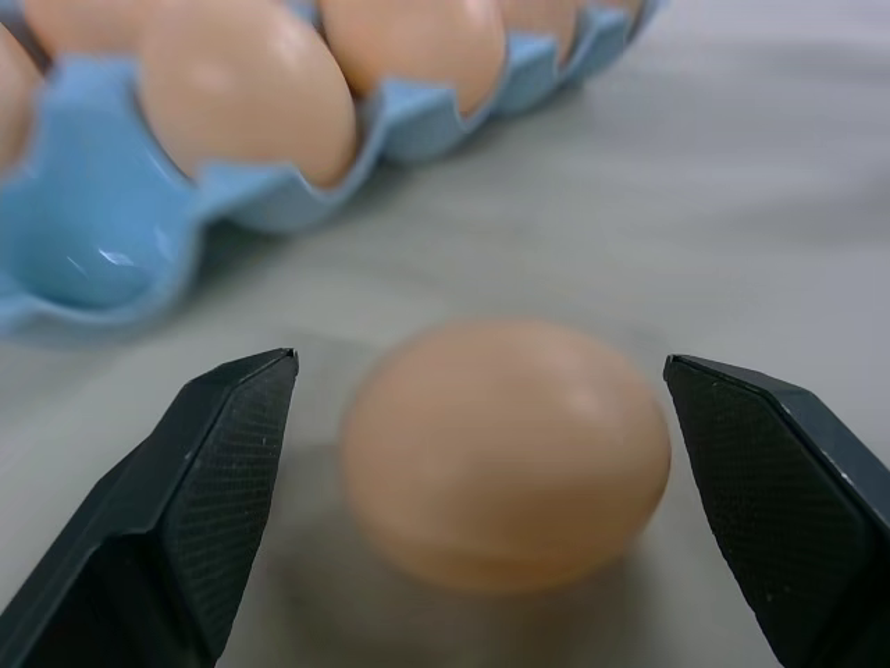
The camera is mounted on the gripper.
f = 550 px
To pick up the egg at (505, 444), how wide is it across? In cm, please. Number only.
5.1
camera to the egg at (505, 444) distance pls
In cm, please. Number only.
7.6
